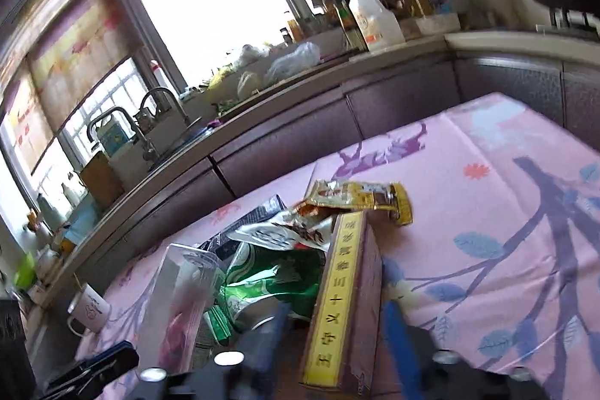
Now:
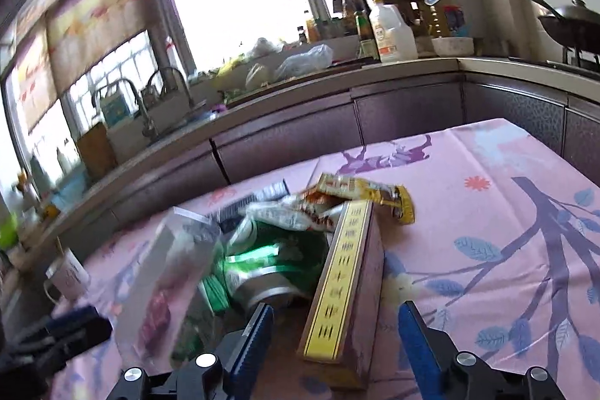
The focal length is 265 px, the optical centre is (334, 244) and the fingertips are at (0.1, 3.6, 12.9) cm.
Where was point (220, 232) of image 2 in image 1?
[218, 259]
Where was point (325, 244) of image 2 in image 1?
[321, 262]
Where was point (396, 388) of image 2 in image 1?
out of view
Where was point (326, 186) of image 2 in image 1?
[318, 197]
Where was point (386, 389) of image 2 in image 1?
out of view
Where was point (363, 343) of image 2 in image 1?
[364, 357]
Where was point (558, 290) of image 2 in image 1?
[566, 283]
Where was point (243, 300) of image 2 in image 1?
[245, 326]
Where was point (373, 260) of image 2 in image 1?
[370, 270]
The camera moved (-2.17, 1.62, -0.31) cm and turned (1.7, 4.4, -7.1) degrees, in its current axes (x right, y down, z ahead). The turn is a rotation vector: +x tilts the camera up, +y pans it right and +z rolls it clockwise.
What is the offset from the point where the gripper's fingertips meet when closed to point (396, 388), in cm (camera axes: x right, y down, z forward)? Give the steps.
Same point in image 1: out of view, so can't triangulate
Estimated depth ≈ 14.3 cm
Right of the camera ≈ 3.8 cm
Down from the camera ≈ 8.9 cm
Offset = (right, down, depth) − fingertips = (3.8, 8.9, 14.3) − (0.1, 3.6, 12.9) = (3.7, 5.3, 1.4) cm
Between the fingers? no
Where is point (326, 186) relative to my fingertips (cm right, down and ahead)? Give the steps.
Same point in image 1: (318, 197)
Lens distortion: small
Without the rotation = (318, 197) rotated by (-1.7, -4.4, 7.1) degrees = (303, 202)
Parallax in x = 303 − 326 = -23 px
Pixels from centre = 303 − 334 = -31 px
Depth = (focal length × move right − pixels from centre × move ahead) / parallax = (265 × (-2.17) − (-31) × (-0.31)) / (-23) = (-575.05 − 9.61) / (-23) = -584.66 / (-23) = 25.4 cm
Right of the camera = (x − centre x) × depth / focal length = (326 − 334) × 25.4 / 265 = -0.8 cm
Down from the camera = (y − centre y) × depth / focal length = (186 − 244) × 25.4 / 265 = -5.6 cm
Offset = (right, down, depth) − fingertips = (-0.8, -5.6, 25.4) − (0.1, 3.6, 12.9) = (-0.9, -9.2, 12.5) cm
Between the fingers? no
